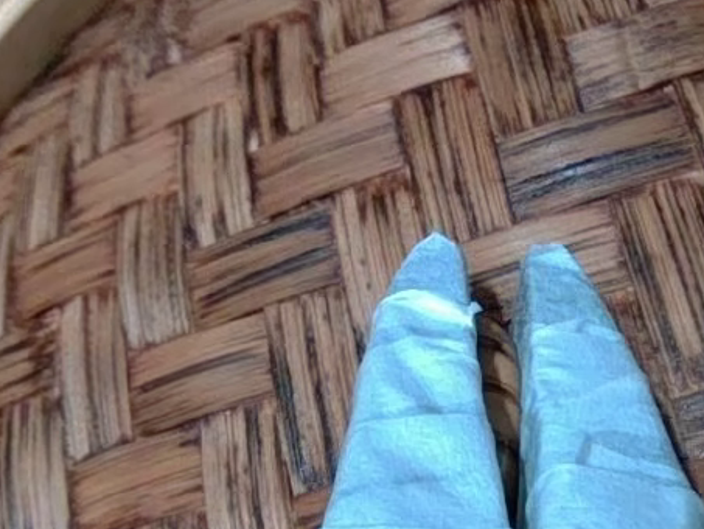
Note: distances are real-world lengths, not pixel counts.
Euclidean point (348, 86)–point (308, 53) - 10 mm
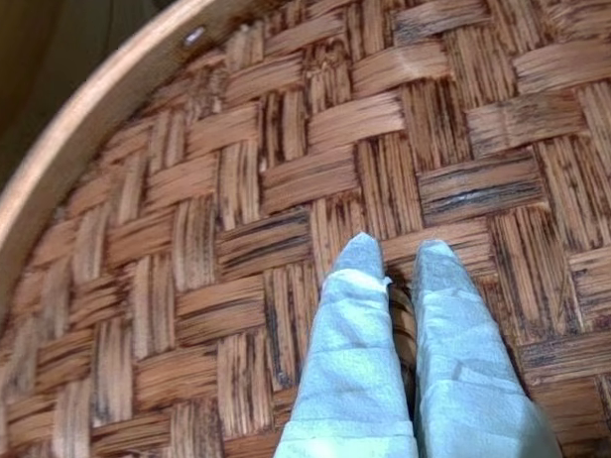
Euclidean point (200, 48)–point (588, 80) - 102 mm
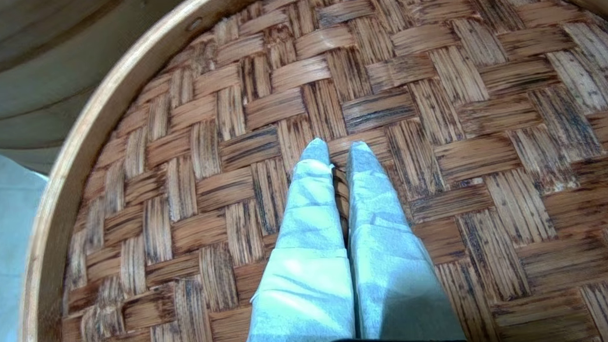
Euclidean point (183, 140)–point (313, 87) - 58 mm
